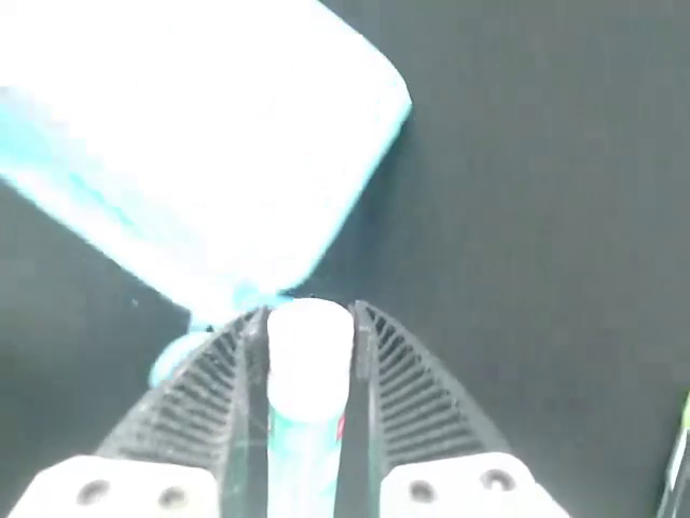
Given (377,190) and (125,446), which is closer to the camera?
(125,446)

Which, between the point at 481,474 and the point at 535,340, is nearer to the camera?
the point at 481,474

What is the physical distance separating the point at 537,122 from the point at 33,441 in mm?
346

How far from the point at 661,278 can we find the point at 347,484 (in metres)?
0.23

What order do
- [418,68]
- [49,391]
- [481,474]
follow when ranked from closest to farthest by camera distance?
[481,474], [49,391], [418,68]

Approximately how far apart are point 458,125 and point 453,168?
3.0cm

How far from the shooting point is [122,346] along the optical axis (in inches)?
10.29

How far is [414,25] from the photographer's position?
12.92 inches

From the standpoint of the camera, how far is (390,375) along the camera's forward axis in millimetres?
106

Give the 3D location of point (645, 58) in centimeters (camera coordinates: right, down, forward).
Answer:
(21.7, -13.8, 34.6)

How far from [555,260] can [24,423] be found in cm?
31.1

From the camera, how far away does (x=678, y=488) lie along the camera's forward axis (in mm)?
287

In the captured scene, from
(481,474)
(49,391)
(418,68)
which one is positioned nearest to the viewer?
(481,474)

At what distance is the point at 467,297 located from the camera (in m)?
0.29

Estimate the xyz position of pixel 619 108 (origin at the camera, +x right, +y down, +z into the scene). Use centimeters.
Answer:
(19.1, -9.9, 33.4)

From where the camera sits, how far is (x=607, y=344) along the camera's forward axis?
0.30 m

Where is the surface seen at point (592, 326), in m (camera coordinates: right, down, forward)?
(0.155, 0.044, 0.300)

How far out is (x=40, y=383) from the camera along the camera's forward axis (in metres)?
0.25

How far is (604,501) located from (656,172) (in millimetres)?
210

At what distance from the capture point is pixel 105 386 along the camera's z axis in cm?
25.7

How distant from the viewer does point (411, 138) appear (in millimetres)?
310

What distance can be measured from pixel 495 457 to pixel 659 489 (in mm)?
280

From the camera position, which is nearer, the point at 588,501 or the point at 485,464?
the point at 485,464
